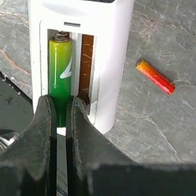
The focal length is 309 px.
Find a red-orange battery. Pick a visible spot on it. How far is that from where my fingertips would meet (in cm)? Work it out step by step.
Where the fingertips would meet: pixel (61, 102), depth ~ 14.9 cm
Red-orange battery: pixel (155, 76), depth ~ 29.1 cm
Forward = object depth - fingertip depth = 29.1 - 14.9 = 14.2 cm
Right of the fingertips ~ 8.6 cm
Down from the fingertips ~ -0.6 cm
Straight-line distance = sqrt(forward**2 + right**2 + down**2) = sqrt(14.2**2 + 8.6**2 + (-0.6)**2) = 16.6 cm
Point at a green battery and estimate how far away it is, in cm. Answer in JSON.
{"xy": [61, 72], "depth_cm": 13.5}
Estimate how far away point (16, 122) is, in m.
0.339
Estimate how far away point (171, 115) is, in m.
0.310
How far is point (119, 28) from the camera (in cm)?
12.6
